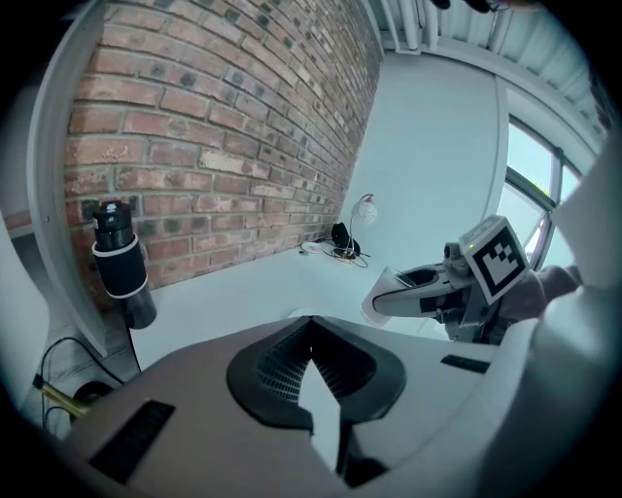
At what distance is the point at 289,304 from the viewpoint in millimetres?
426

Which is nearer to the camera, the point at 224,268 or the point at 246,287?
the point at 246,287

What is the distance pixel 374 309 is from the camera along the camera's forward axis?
0.177m

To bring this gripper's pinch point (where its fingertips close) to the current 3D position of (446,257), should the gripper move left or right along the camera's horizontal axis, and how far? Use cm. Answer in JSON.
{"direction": "right", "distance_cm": 17.9}

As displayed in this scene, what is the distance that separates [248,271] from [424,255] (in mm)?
1158

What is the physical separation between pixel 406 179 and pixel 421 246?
0.508 m

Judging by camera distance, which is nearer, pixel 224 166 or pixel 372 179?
pixel 224 166

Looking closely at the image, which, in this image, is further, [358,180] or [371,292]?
[358,180]

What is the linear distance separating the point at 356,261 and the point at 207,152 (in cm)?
89.6

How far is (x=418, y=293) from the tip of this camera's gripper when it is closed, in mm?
114

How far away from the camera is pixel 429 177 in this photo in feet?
2.706

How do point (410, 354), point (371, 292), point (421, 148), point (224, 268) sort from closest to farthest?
point (410, 354)
point (371, 292)
point (224, 268)
point (421, 148)

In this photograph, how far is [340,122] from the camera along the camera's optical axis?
662 mm

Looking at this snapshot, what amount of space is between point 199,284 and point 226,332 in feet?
0.624

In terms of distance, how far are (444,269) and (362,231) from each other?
104.7cm

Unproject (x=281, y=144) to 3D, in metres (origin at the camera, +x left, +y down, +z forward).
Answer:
(0.103, -0.369, 0.455)

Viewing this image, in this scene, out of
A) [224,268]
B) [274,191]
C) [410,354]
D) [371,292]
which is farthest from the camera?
[274,191]

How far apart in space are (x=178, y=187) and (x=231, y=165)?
0.512 ft

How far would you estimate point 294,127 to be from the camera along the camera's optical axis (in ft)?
1.514

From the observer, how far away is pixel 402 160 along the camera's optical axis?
2.937 feet

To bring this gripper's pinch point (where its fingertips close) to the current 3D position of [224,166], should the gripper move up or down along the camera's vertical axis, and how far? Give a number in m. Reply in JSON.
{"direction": "up", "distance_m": 0.277}

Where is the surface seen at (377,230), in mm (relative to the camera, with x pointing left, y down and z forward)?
(-528, -143, 1093)

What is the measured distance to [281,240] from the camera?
2.310 ft

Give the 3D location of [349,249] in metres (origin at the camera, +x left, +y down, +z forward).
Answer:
(-0.256, 0.009, 0.946)

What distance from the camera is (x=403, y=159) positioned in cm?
88.9

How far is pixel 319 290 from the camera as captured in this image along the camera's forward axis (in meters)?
0.537

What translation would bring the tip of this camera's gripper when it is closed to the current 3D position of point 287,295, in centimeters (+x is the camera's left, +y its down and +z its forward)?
(8.4, 10.1, 35.5)
